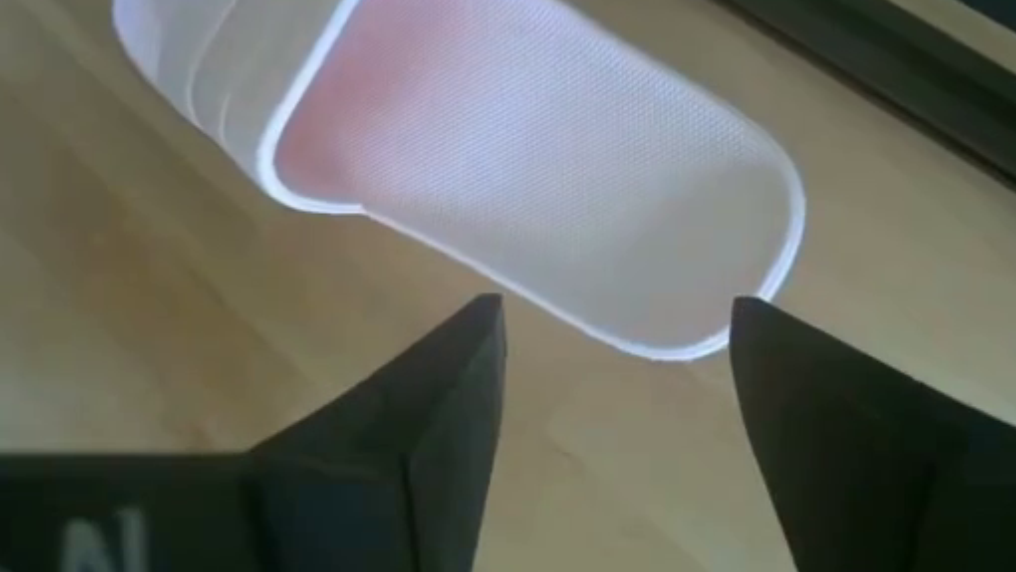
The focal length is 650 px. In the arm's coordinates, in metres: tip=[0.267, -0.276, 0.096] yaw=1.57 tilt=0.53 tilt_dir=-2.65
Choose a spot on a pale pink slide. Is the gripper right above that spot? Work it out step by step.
Pale pink slide: pixel (415, 96)
Spot straight below the gripper: (666, 330)
Error right in the picture: about -0.076 m
Error up in the picture: about 0.072 m
Picture right, in the arm's axes = (cos(yaw), sin(yaw)) = (cos(1.57), sin(1.57)) = (0.001, 1.000)
Picture up, in the arm's axes = (-sin(yaw), cos(yaw)) = (-1.000, 0.001)
Move = error right * picture right + error up * picture up = -0.076 * (0.001, 1.000) + 0.072 * (-1.000, 0.001) = (-0.072, -0.076) m
Goal = tip + move = (0.267, -0.276) + (-0.072, -0.076) = (0.195, -0.352) m
Length of the move = sqrt((-0.072)^2 + (-0.076)^2) = 0.105 m
Lined up (within 0.02 m)? 0.105 >= 0.02, so no
